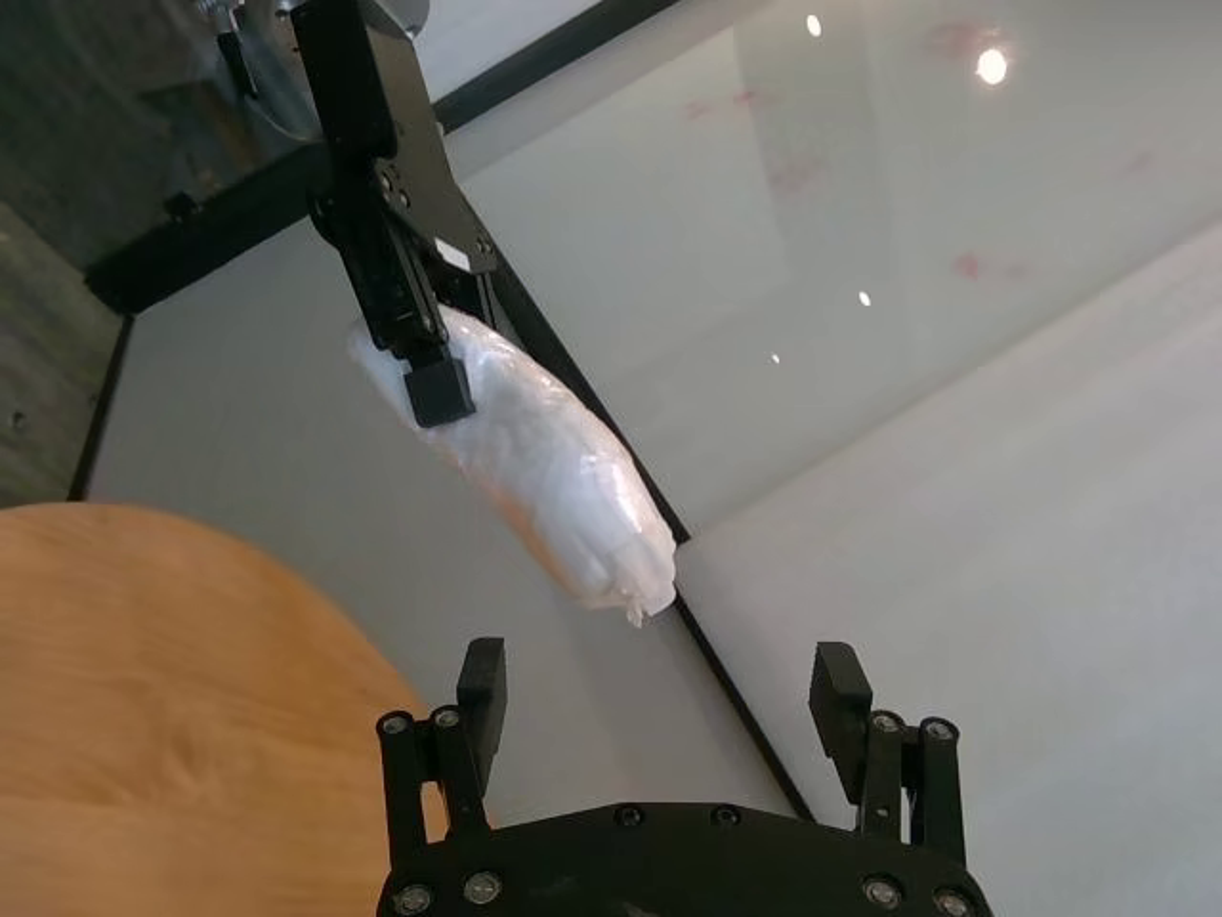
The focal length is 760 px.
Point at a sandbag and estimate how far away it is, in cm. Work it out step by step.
Position in the image: (556, 469)
Opposite edges: (486, 489), (579, 399)
Apparent size = sqrt((579 - 486)^2 + (489 - 399)^2) = 129 px
True size: about 4.2 cm
Distance from the camera = focal length * true size / apparent size = 760 * 4.2 / 129 = 24.7 cm
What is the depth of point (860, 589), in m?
0.737
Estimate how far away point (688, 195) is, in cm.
140.7
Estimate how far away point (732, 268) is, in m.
1.199
